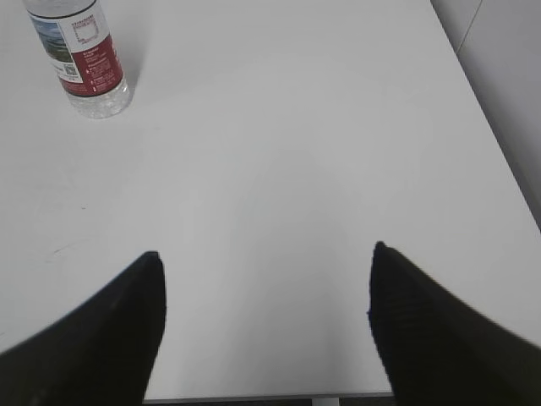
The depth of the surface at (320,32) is 569 millimeters.
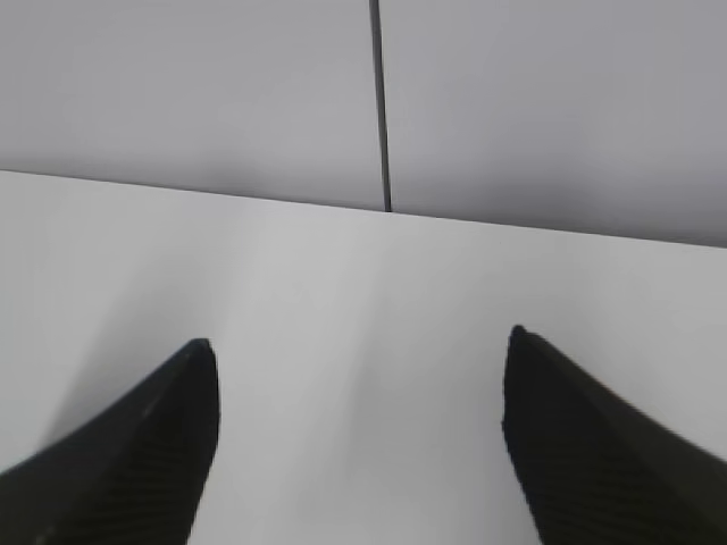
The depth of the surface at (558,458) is 92 millimeters.
